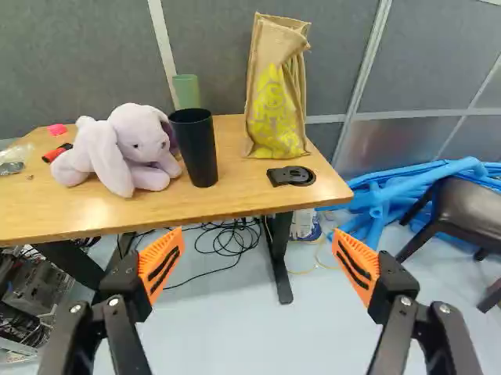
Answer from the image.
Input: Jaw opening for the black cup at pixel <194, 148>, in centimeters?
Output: About 7.3 cm, judging by the image.
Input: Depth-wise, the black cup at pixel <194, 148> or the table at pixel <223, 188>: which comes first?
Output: The black cup is in front.
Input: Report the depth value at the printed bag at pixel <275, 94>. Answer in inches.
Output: 16.8 in.
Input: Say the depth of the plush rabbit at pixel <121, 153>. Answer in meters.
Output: Depth: 0.385 m.
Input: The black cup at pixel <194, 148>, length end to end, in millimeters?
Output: It's about 178 mm long.
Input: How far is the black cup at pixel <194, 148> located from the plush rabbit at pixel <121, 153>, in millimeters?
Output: roughly 150 mm
